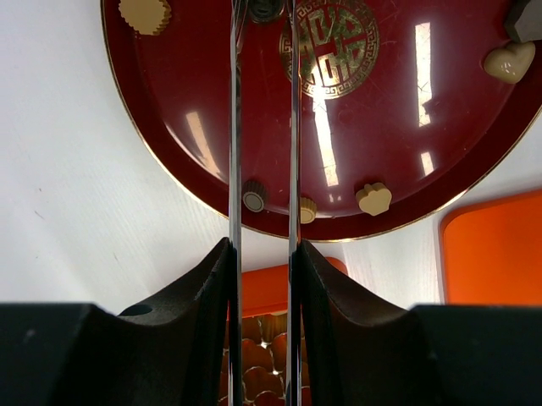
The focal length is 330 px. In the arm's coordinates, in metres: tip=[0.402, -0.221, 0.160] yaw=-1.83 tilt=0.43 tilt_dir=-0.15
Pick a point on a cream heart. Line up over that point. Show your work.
Cream heart: at (506, 63)
Where the gripper would land: (273, 154)
Offset right in the picture: about 0.159 m
Offset up in the picture: about 0.072 m
Picture right, in the arm's axes = (cos(yaw), sin(yaw)) = (cos(-1.83), sin(-1.83)) = (-0.256, -0.967)
Picture up, in the arm's axes = (-sin(yaw), cos(yaw)) = (0.967, -0.256)
Move = offset right * picture right + offset up * picture up = 0.159 * (-0.256, -0.967) + 0.072 * (0.967, -0.256) = (0.029, -0.172) m
New position = tip + move = (0.402, -0.221) + (0.029, -0.172) = (0.431, -0.393) m
Length of the move = sqrt(0.029^2 + (-0.172)^2) = 0.174 m
Lined up to begin with (within 0.02 m)? 0.174 >= 0.02, so no
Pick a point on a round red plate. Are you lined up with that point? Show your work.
Round red plate: at (405, 113)
Where the gripper would land: (273, 154)
Offset right in the picture: about 0.100 m
Offset up in the picture: about 0.035 m
Picture right, in the arm's axes = (cos(yaw), sin(yaw)) = (cos(-1.83), sin(-1.83)) = (-0.256, -0.967)
Picture up, in the arm's axes = (-sin(yaw), cos(yaw)) = (0.967, -0.256)
Move = offset right * picture right + offset up * picture up = 0.100 * (-0.256, -0.967) + 0.035 * (0.967, -0.256) = (0.008, -0.106) m
New position = tip + move = (0.402, -0.221) + (0.008, -0.106) = (0.410, -0.327) m
Length of the move = sqrt(0.008^2 + (-0.106)^2) = 0.106 m
Lined up (within 0.02 m)? 0.106 >= 0.02, so no
